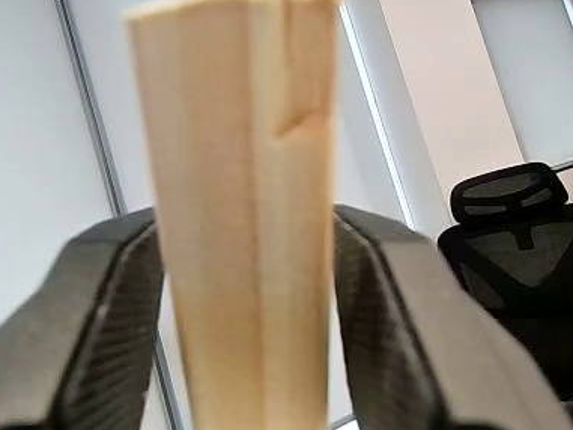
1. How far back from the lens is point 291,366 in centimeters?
8.4 cm
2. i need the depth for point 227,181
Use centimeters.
6.9 cm
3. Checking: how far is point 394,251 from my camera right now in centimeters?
7.7 cm
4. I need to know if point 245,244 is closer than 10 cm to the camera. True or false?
True
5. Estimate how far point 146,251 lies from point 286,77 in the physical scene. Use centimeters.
4.0 cm
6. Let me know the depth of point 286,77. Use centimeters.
6.4 cm
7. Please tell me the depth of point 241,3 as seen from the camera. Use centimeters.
6.1 cm
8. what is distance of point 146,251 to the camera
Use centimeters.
8.0 cm
